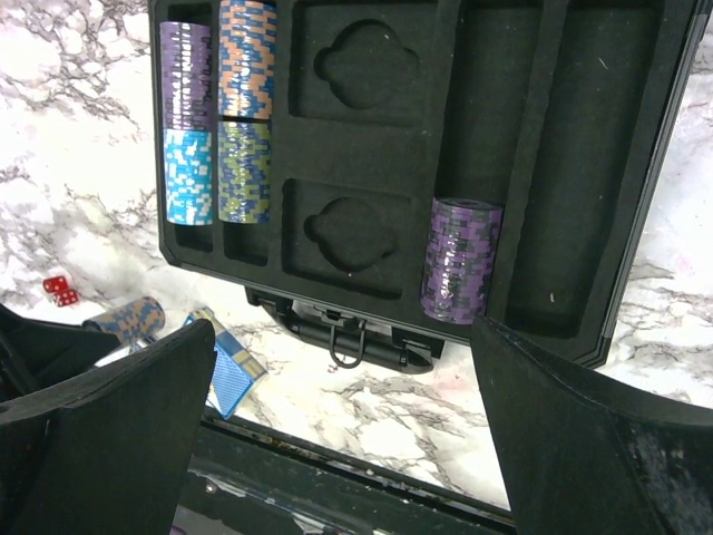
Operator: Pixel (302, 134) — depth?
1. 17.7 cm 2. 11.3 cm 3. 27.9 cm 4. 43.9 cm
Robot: 3.
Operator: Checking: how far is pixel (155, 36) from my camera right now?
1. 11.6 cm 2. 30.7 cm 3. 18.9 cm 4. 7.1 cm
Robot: 2.
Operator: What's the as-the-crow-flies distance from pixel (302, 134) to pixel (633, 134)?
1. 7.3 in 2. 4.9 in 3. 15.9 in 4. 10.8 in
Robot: 1.
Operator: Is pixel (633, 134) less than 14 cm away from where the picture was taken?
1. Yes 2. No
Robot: 2.
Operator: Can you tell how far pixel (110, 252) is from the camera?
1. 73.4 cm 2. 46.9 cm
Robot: 2.
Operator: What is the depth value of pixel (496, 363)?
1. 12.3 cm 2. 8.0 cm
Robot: 1.
